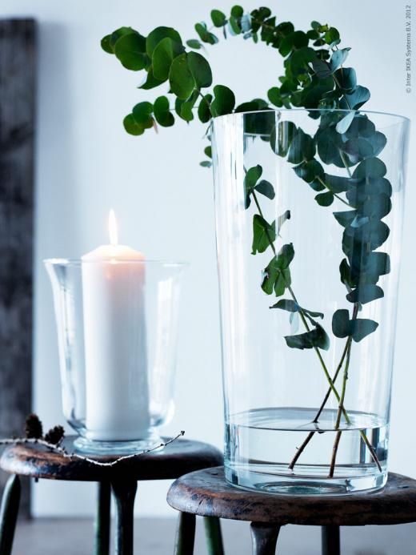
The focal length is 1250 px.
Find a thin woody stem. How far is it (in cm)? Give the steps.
Position in the image: (316, 348)
Edges: (254, 192), (381, 468)
Size in the image = sqrt((381 - 254)^2 + (468 - 192)^2) = 304 px
Actual size: about 33.1 cm
Distance = focal length * actual size / size in the image = 1250 * 33.1 / 304 = 136.1 cm
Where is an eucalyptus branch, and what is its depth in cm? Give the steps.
Position in the image: (329, 143)
Edges: (214, 12), (380, 467)
Size in the image = sqrt((380 - 214)^2 + (467 - 12)^2) = 484 px
Actual size: about 56.2 cm
Distance = focal length * actual size / size in the image = 1250 * 56.2 / 484 = 145.1 cm
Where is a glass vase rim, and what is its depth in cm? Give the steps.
Position in the image: (315, 110)
Edges: (214, 116), (410, 118)
Size in the image = sqrt((410 - 214)^2 + (118 - 116)^2) = 196 px
Actual size: about 21.8 cm
Distance = focal length * actual size / size in the image = 1250 * 21.8 / 196 = 139.0 cm
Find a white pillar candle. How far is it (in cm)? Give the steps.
Position in the image: (115, 342)
Edges: (112, 211), (118, 440)
Size in the image = sqrt((118 - 112)^2 + (440 - 211)^2) = 229 px
Actual size: about 31.0 cm
Distance = focal length * actual size / size in the image = 1250 * 31.0 / 229 = 169.2 cm
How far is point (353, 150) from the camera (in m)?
1.366
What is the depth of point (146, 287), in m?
1.734
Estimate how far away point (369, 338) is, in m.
1.385
